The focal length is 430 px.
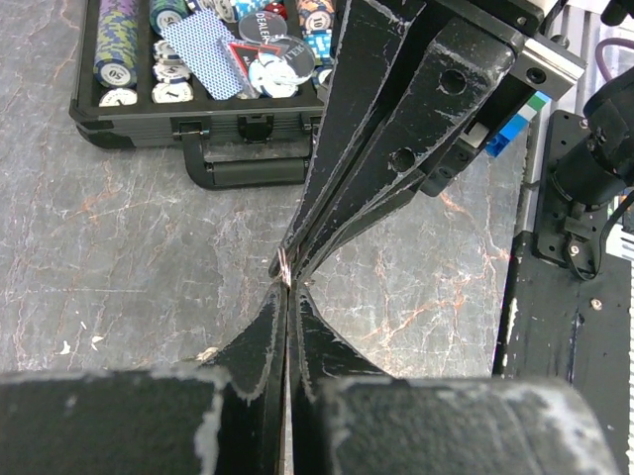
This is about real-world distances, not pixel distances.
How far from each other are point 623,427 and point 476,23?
1.317 ft

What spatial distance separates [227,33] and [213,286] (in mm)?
251

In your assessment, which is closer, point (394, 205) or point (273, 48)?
point (394, 205)

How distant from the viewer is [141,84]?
39.2cm

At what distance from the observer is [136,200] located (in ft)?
1.326

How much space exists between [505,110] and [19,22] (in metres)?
0.558

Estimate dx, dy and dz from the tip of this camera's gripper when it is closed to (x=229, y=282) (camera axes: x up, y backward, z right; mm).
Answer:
(-22, -235, -69)

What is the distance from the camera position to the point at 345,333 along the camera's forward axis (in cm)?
38.0

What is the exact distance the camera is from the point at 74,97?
1.226 feet

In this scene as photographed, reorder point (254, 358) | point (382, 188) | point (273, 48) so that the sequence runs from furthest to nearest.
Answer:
point (273, 48) > point (382, 188) > point (254, 358)

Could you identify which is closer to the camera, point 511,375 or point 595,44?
point 511,375

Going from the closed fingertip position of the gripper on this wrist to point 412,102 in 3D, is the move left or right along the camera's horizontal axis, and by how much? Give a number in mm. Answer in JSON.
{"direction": "right", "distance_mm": 40}

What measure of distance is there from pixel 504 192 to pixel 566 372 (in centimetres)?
18.6

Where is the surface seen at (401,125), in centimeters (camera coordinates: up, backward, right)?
(3.7, -14.3, 2.8)

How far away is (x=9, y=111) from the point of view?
0.425 metres

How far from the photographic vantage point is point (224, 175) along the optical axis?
404 millimetres

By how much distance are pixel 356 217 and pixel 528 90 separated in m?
0.073

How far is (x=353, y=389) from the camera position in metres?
0.033

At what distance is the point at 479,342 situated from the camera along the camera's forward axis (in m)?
0.393

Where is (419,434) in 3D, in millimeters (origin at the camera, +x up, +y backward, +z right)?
(-14, -31, 7)

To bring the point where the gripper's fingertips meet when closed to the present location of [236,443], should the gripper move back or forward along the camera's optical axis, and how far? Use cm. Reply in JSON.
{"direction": "back", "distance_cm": 10.4}

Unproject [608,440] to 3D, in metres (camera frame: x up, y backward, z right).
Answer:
(-0.171, -0.370, 0.244)

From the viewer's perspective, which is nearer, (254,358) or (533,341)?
(254,358)

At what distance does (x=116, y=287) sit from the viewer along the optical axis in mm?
368

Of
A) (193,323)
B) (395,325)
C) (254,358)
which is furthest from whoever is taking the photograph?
(395,325)

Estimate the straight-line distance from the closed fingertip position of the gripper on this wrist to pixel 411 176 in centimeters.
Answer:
7.7

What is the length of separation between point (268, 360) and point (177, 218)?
0.345 metres
